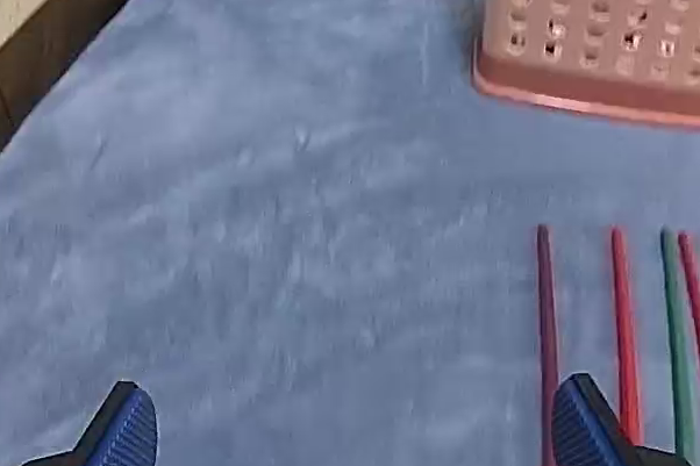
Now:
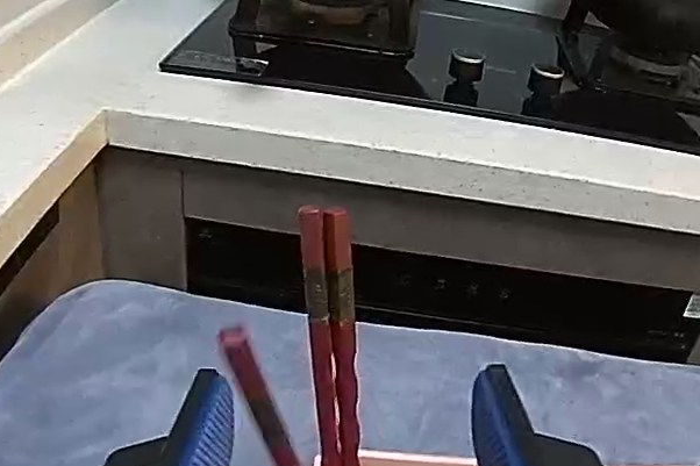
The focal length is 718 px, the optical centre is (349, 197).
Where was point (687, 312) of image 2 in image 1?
out of view
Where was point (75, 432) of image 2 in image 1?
out of view
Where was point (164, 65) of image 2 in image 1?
out of view
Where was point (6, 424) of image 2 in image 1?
out of view
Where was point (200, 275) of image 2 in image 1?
out of view
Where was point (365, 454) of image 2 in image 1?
out of view
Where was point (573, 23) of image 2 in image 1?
out of view
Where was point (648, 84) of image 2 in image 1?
out of view
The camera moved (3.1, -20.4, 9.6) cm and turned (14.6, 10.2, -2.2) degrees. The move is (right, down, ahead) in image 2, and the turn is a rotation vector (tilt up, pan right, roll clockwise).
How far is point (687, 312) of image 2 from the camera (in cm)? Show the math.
Same point in image 1: out of view, so can't triangulate
Estimated depth ≈ 74.3 cm
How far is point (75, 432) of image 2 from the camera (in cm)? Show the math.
Same point in image 1: out of view, so can't triangulate
Estimated depth ≈ 41.1 cm
